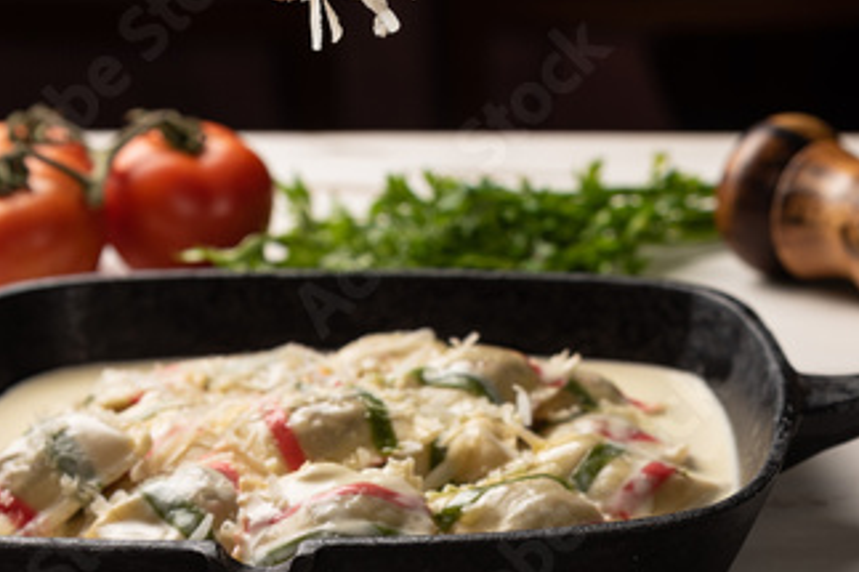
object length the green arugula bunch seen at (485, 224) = 18.5 cm
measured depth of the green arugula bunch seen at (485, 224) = 93.6 cm
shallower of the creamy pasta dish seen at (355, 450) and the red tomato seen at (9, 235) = The creamy pasta dish
